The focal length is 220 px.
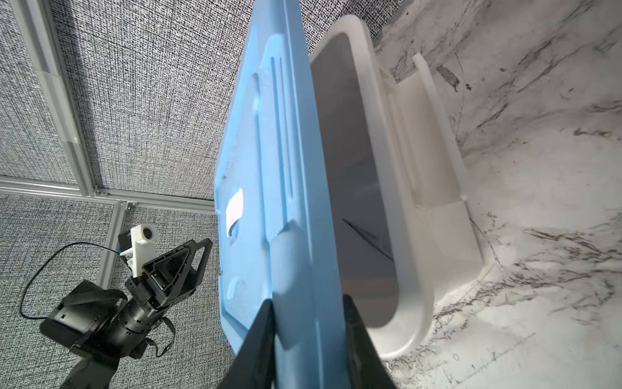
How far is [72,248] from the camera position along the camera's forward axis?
655mm

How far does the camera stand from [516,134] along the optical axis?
211 millimetres

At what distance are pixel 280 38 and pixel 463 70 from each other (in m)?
0.26

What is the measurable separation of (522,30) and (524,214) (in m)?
0.17

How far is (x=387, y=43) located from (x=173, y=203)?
0.85m

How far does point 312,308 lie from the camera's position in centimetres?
6.9

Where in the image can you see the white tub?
(414,236)

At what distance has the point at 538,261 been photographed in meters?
0.19

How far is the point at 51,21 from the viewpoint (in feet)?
1.05

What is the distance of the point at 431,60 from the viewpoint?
293mm

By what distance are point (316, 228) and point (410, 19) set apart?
0.39m

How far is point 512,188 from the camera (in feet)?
0.68

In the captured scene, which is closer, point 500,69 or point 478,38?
point 500,69

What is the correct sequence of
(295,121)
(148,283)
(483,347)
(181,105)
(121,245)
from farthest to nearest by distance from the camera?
(181,105)
(121,245)
(148,283)
(483,347)
(295,121)

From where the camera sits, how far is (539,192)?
19.3 centimetres

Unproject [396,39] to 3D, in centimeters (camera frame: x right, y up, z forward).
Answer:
(15.1, 22.0, 34.6)

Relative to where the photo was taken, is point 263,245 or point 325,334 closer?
point 325,334

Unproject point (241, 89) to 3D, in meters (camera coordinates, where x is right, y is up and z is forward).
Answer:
(-0.054, 0.080, 0.191)
